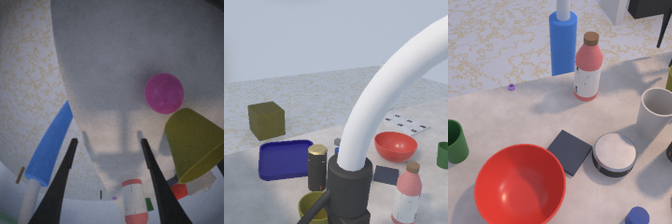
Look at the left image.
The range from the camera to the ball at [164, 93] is 83 mm.
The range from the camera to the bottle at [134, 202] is 189 mm.
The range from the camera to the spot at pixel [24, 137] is 1414 mm.
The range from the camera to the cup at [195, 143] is 83 mm.
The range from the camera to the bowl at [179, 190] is 284 mm.
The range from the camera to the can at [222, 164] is 122 mm.
